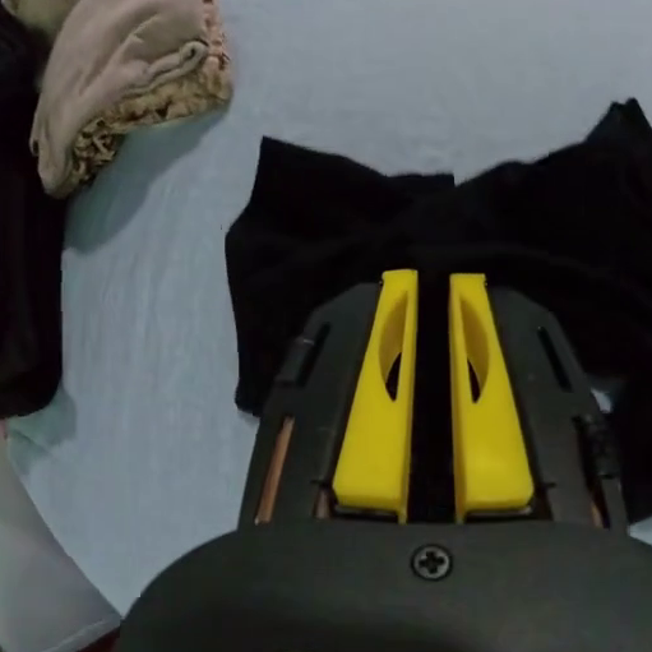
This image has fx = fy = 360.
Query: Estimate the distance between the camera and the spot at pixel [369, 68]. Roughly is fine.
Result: That's 311 mm.
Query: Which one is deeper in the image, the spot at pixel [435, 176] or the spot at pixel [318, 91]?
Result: Probably the spot at pixel [318, 91].
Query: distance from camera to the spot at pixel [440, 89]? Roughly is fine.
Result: That's 285 mm.
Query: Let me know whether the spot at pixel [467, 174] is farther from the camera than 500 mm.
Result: no
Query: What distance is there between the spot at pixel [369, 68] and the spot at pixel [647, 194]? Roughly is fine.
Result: 299 mm or so.
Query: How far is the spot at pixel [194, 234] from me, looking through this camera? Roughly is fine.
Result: Roughly 338 mm.
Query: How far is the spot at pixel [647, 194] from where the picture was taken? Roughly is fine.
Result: Maybe 198 mm.
